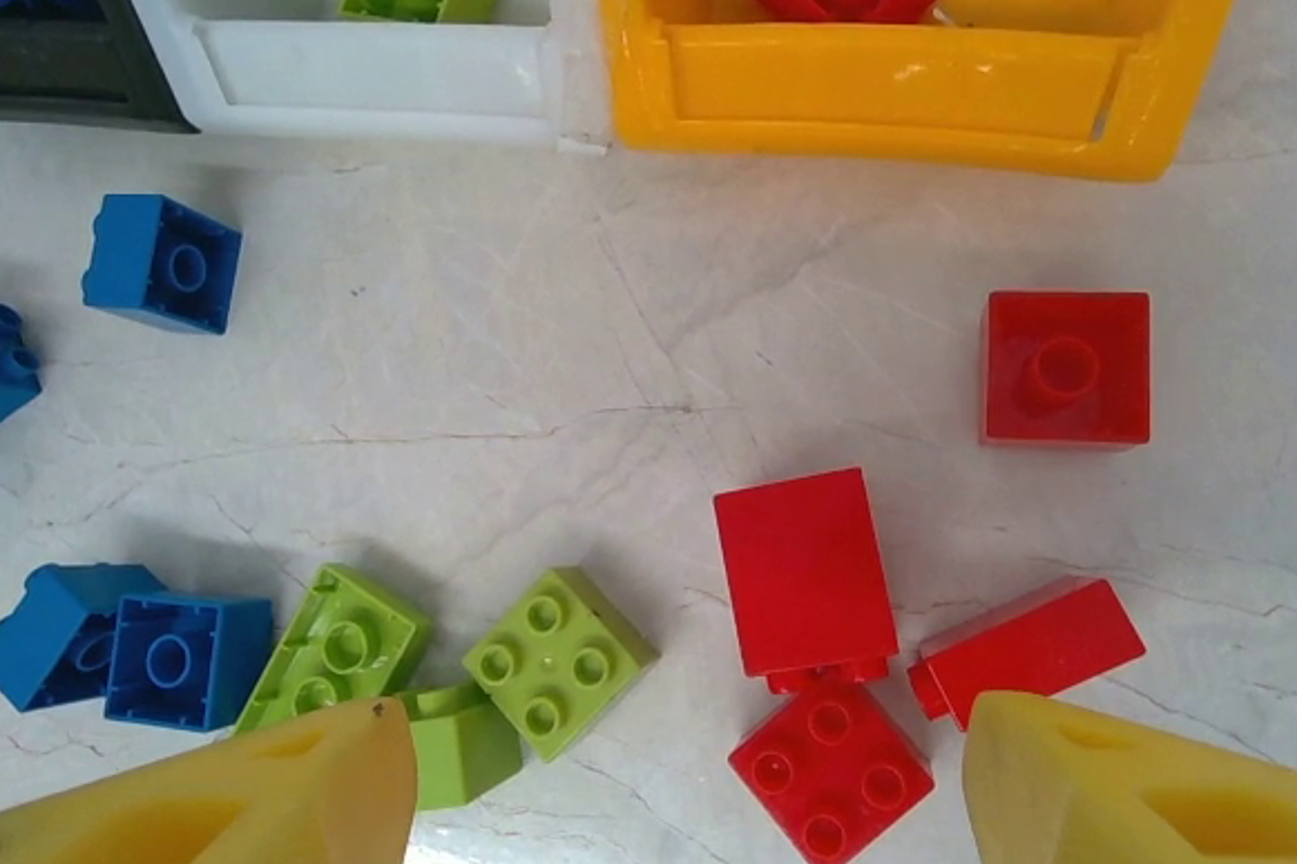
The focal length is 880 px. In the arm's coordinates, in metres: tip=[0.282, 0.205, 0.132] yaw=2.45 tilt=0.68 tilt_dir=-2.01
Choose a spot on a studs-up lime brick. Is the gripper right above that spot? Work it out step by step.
Studs-up lime brick: at (561, 655)
Spot straight below the gripper: (773, 667)
Offset right in the picture ≈ -0.050 m
Offset up in the picture ≈ 0.001 m
Picture right, in the arm's axes = (cos(yaw), sin(yaw)) = (cos(2.45), sin(2.45)) = (-0.770, 0.638)
Picture up, in the arm's axes = (-sin(yaw), cos(yaw)) = (-0.638, -0.770)
Move = offset right × picture right + offset up × picture up = -0.050 × (-0.770, 0.638) + 0.001 × (-0.638, -0.770) = (0.038, -0.033) m
Goal = tip + move = (0.282, 0.205) + (0.038, -0.033) = (0.320, 0.172) m
Distance to move = √(0.038² + (-0.033)²) = 0.050 m
Lined up (within 0.02 m)? 0.050 ≥ 0.02, so no
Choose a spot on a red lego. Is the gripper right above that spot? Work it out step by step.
Red lego: at (829, 766)
Spot straight below the gripper: (773, 667)
Offset right in the picture ≈ 0.009 m
Offset up in the picture ≈ -0.021 m
Picture right, in the arm's axes = (cos(yaw), sin(yaw)) = (cos(2.45), sin(2.45)) = (-0.770, 0.638)
Picture up, in the arm's axes = (-sin(yaw), cos(yaw)) = (-0.638, -0.770)
Move = offset right × picture right + offset up × picture up = 0.009 × (-0.770, 0.638) + (-0.021) × (-0.638, -0.770) = (0.006, 0.022) m
Goal = tip + move = (0.282, 0.205) + (0.006, 0.022) = (0.288, 0.227) m
Distance to move = √(0.006² + 0.022²) = 0.023 m
Lined up (within 0.02 m)? 0.023 ≥ 0.02, so no
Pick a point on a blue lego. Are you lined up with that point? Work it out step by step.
Blue lego: at (164, 262)
Spot straight below the gripper: (773, 667)
Offset right in the picture ≈ -0.163 m
Offset up in the picture ≈ 0.104 m
Picture right, in the arm's axes = (cos(yaw), sin(yaw)) = (cos(2.45), sin(2.45)) = (-0.770, 0.638)
Picture up, in the arm's axes = (-sin(yaw), cos(yaw)) = (-0.638, -0.770)
Move = offset right × picture right + offset up × picture up = -0.163 × (-0.770, 0.638) + 0.104 × (-0.638, -0.770) = (0.059, -0.184) m
Goal = tip + move = (0.282, 0.205) + (0.059, -0.184) = (0.341, 0.021) m
Distance to move = √(0.059² + (-0.184)²) = 0.193 m
Lined up (within 0.02 m)? 0.193 ≥ 0.02, so no
